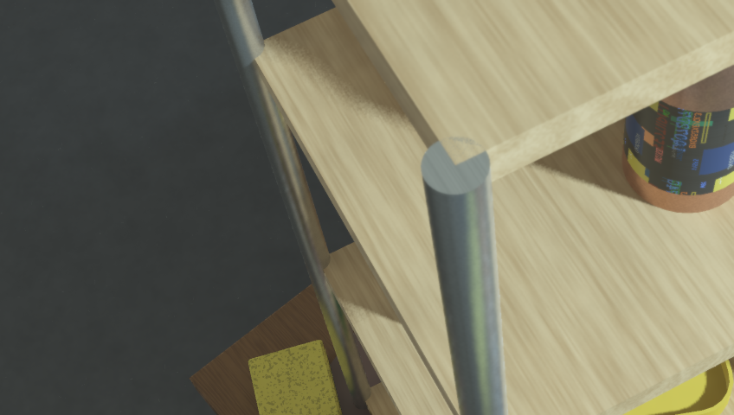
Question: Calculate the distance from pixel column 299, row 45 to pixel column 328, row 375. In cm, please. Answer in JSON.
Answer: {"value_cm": 43.3}

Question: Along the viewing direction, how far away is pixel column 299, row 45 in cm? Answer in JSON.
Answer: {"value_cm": 62.2}

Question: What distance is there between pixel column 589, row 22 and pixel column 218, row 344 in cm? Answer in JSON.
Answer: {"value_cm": 171.2}

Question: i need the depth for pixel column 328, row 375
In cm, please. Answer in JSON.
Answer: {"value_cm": 99.7}

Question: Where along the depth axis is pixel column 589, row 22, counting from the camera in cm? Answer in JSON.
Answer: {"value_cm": 32.4}

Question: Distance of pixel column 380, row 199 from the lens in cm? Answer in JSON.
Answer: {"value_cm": 56.8}

